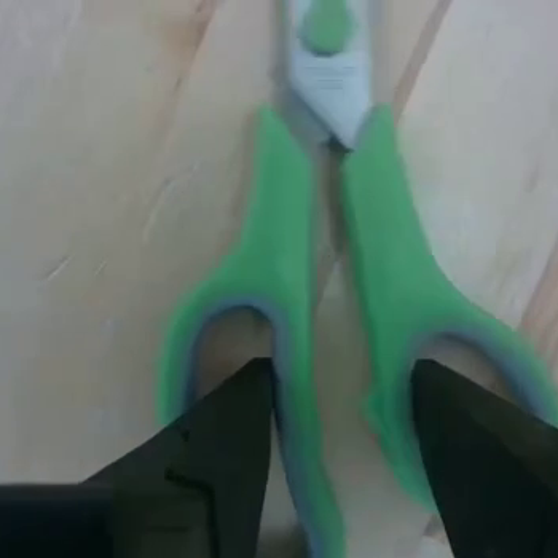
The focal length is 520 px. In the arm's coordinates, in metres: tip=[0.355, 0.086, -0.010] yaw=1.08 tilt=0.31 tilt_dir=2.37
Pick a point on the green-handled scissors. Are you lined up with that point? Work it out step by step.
Green-handled scissors: pixel (396, 262)
Where the gripper would land: (339, 374)
Error right in the image ≈ 0.011 m
Error up in the image ≈ 0.024 m
Image right, in the arm's axes = (cos(yaw), sin(yaw)) = (cos(1.08), sin(1.08)) = (0.471, 0.882)
Image up, in the arm's axes = (-sin(yaw), cos(yaw)) = (-0.882, 0.471)
Move = error right × image right + error up × image up = 0.011 × (0.471, 0.882) + 0.024 × (-0.882, 0.471) = (-0.016, 0.021) m
Goal = tip + move = (0.355, 0.086) + (-0.016, 0.021) = (0.339, 0.107) m
Length of the move = √((-0.016)² + 0.021²) = 0.026 m
Lined up (within 0.02 m)? 0.026 ≥ 0.02, so no
